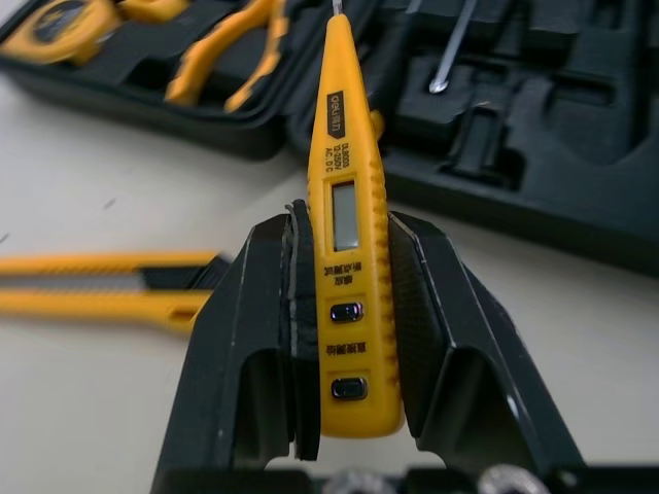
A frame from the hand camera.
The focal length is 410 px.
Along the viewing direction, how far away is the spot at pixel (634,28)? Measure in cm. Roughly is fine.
17
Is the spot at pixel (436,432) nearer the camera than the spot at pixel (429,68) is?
Yes
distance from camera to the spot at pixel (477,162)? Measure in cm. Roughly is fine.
16
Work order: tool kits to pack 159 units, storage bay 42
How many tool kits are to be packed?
159 units
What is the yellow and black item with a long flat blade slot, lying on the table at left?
Knife
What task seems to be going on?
Handling tools from a toolbox
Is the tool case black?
Yes, it's black.
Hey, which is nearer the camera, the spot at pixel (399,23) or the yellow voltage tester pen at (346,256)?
yellow voltage tester pen at (346,256)
